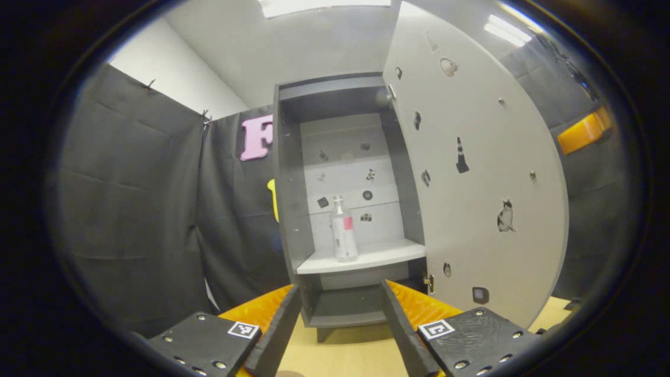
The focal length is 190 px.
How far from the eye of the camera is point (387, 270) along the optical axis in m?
0.662

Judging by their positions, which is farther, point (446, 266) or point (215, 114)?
point (215, 114)

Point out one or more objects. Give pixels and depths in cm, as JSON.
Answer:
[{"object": "white shelf", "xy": [377, 255], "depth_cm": 50.3}]

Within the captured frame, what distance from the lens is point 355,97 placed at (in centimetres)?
62.9

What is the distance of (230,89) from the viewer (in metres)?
2.251

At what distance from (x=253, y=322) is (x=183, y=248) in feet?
3.589

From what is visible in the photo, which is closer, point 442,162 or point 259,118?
point 442,162

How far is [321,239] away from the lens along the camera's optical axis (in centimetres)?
73.1

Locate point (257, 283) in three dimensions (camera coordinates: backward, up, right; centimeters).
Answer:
(-89.1, -60.5, -44.1)

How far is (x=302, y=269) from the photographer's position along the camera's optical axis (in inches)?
17.62

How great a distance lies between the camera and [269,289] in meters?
0.884

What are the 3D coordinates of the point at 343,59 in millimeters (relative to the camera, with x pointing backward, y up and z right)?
(-1988, 1938, 103)

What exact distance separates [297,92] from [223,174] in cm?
79.3

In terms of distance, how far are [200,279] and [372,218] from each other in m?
1.043

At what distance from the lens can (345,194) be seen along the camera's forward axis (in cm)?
76.4

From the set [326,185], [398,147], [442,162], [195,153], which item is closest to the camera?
[442,162]

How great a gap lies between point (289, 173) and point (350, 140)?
0.377 metres

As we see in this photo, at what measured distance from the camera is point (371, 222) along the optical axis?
2.394 feet
